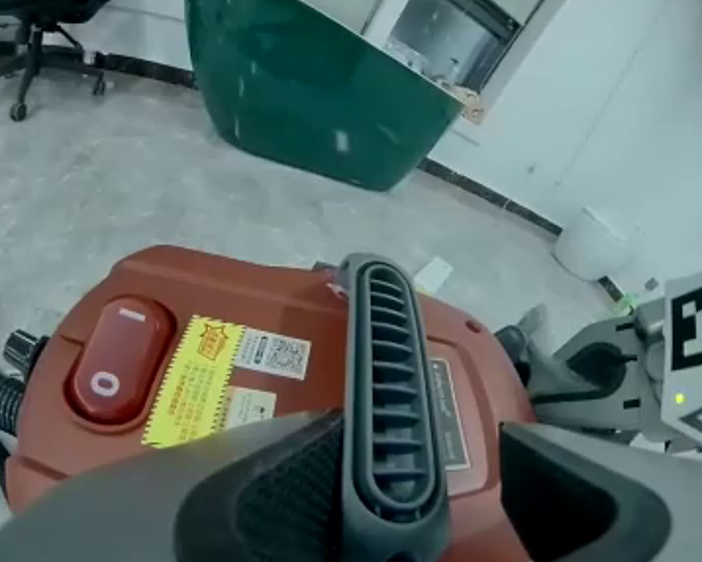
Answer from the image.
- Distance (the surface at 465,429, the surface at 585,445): 3.4 inches
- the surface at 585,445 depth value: 2.1 inches
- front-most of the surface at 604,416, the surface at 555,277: the surface at 604,416
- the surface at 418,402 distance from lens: 3.6 inches
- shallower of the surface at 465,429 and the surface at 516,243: the surface at 465,429
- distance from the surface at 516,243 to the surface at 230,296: 73.0 inches
